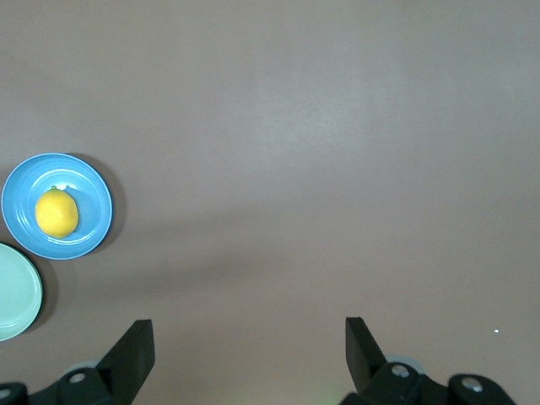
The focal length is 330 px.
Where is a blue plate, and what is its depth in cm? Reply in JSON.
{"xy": [45, 170], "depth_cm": 59.4}
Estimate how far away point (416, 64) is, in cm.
60.2
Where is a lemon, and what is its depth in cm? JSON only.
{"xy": [56, 213], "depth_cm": 55.7}
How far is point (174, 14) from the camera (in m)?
0.58
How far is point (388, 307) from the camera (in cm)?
65.9
